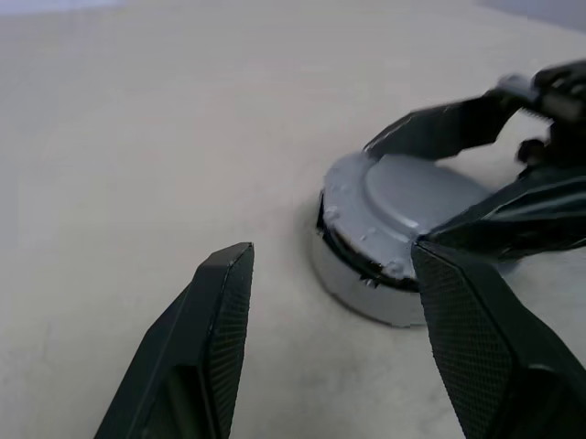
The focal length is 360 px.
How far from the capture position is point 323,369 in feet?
0.474

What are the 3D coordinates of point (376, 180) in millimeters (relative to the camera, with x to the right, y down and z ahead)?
(36, -18, 159)

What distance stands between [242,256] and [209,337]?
27 mm

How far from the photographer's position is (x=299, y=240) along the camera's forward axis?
0.640 feet

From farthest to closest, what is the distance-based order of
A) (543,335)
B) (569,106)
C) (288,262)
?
(288,262) → (569,106) → (543,335)

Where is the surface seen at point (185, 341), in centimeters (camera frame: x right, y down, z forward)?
(-1.8, 2.1, 6.2)

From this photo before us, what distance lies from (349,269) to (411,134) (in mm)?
71

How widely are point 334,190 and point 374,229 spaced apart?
1.02 inches

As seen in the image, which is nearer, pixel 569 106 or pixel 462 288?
pixel 462 288

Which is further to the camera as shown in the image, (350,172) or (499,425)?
(350,172)

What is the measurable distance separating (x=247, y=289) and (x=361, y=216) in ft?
0.242

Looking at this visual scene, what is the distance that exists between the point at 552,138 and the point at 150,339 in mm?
173

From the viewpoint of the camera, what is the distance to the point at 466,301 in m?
0.072

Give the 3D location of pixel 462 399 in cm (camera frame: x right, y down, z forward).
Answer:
(3.5, 3.6, 7.4)

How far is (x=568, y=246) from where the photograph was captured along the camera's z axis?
12.4cm

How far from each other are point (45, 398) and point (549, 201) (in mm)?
187

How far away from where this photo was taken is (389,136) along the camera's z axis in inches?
6.67

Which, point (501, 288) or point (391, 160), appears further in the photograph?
point (391, 160)

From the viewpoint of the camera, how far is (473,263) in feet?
0.255

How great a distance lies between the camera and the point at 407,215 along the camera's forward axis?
0.142 meters

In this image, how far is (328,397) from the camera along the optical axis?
136mm

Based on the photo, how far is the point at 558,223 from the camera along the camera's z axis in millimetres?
116

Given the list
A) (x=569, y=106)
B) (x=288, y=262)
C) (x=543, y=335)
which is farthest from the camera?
(x=288, y=262)
